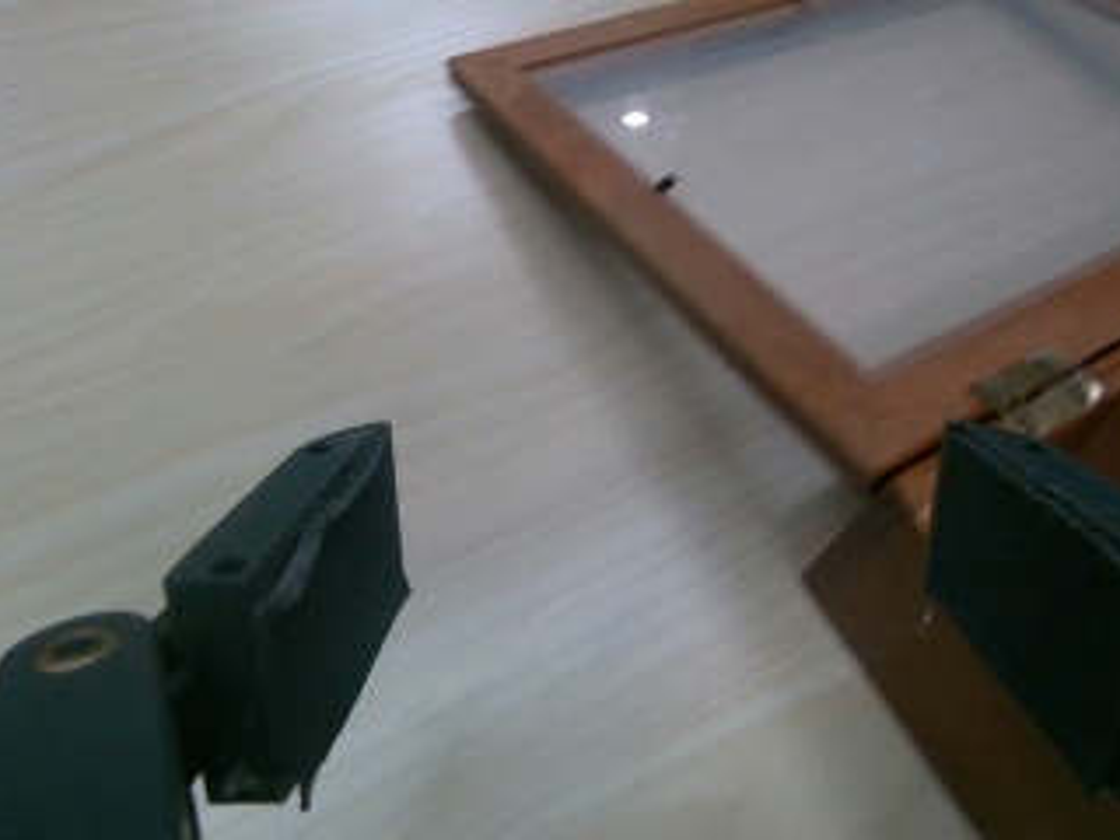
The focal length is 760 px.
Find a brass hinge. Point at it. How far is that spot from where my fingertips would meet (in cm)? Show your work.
Where the fingertips would meet: pixel (660, 463), depth ≈ 11.2 cm
Brass hinge: pixel (1041, 393), depth ≈ 14.9 cm
Forward = object depth - fingertip depth = 14.9 - 11.2 = 3.7 cm
Right of the fingertips ≈ 7.9 cm
Down from the fingertips ≈ -1.2 cm
Distance = √(forward² + right² + down²) = √(3.7² + 7.9² + (-1.2)²) = 8.8 cm
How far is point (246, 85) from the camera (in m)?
0.251
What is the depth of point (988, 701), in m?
0.141
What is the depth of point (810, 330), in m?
0.163
